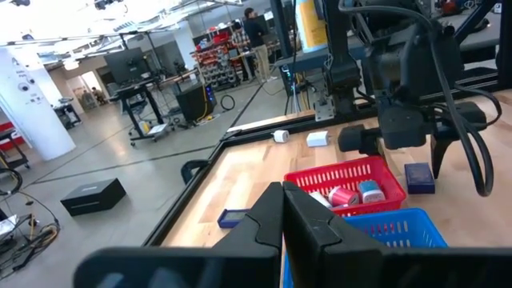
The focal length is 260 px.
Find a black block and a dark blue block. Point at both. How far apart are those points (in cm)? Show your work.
Black block: pixel (97, 196), depth: about 253.9 cm
Dark blue block: pixel (418, 174), depth: about 39.6 cm
Difference in the image plane: about 189.4 cm
Depth difference = 253.9 - 39.6 = 214.3 cm
Total distance = sqrt(difference in the image plane^2 + depth difference^2) = sqrt(189.4^2 + 214.3^2) = 286.0 cm
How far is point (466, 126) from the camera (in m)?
0.314
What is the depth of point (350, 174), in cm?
41.7
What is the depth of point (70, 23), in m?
4.572
